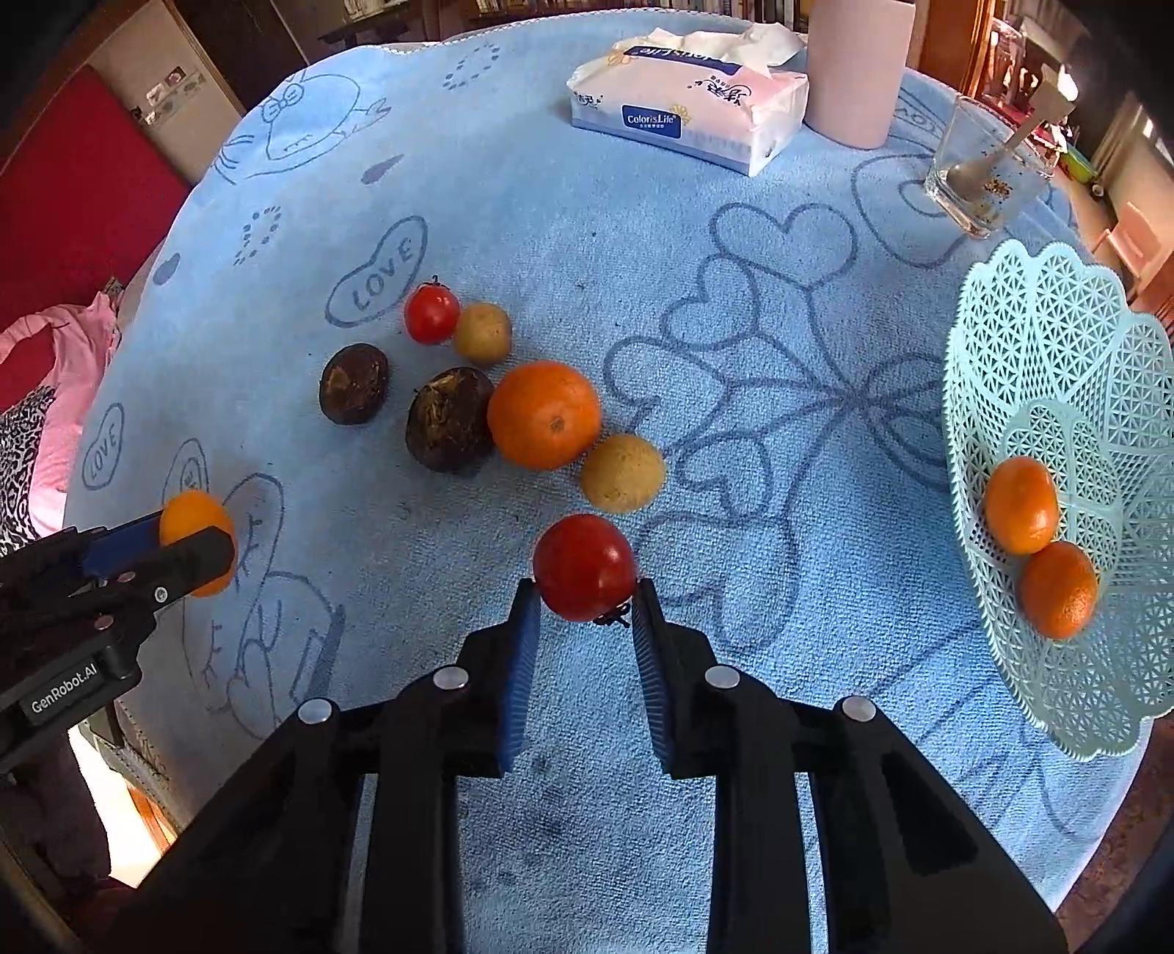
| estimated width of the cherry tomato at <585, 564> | 2.6 cm |
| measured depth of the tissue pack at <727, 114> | 16.0 cm |
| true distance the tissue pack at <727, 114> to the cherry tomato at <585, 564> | 22.1 cm |
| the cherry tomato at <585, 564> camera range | 10.9 cm |
